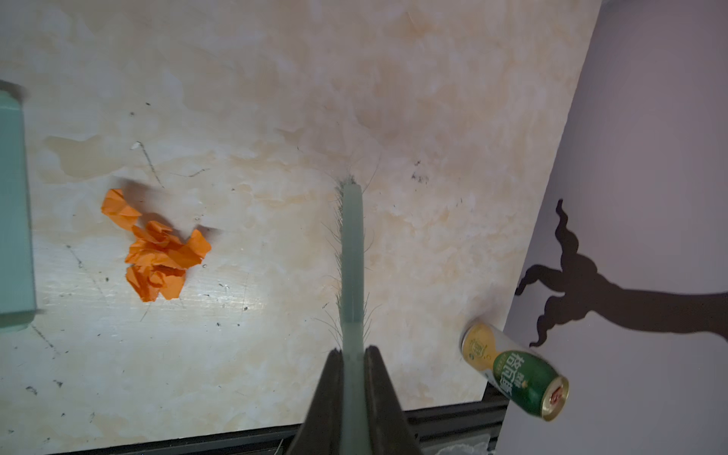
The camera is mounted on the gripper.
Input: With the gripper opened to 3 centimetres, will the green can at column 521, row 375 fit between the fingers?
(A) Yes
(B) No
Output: B
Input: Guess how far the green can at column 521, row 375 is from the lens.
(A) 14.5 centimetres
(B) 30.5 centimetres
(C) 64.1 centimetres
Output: B
